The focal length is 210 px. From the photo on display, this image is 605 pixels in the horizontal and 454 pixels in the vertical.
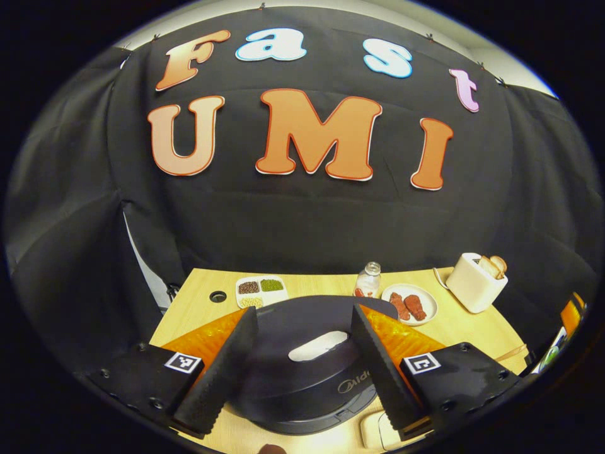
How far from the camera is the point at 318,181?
0.597 metres

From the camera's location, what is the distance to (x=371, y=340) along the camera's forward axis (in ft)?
0.304

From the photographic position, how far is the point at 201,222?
681 millimetres

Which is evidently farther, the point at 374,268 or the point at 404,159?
the point at 404,159

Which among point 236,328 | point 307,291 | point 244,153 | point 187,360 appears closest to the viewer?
point 187,360

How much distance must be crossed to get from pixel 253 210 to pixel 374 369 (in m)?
0.617

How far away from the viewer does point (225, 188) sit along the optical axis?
0.609 meters

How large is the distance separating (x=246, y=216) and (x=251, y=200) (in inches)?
2.74

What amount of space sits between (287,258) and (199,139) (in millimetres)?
567

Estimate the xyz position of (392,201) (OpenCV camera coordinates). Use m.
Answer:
(0.309, -0.100, 0.637)

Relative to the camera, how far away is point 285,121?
19.62 inches

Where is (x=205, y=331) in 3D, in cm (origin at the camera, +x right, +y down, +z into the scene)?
(-6.0, 7.3, 9.8)

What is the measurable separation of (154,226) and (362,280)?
2.930 ft

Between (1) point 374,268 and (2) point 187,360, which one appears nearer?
(2) point 187,360

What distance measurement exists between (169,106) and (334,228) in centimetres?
76.5

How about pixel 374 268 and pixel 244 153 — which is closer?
pixel 374 268

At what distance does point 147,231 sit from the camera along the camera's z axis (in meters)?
0.731

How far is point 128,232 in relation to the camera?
2.184ft

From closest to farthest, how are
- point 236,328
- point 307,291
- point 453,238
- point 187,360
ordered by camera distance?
point 187,360 < point 236,328 < point 307,291 < point 453,238

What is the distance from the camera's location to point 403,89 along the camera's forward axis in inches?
17.57

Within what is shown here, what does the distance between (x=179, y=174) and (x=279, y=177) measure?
1.188 ft

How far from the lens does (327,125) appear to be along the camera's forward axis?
507mm

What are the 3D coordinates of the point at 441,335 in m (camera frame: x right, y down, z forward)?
(0.404, 0.353, 0.399)
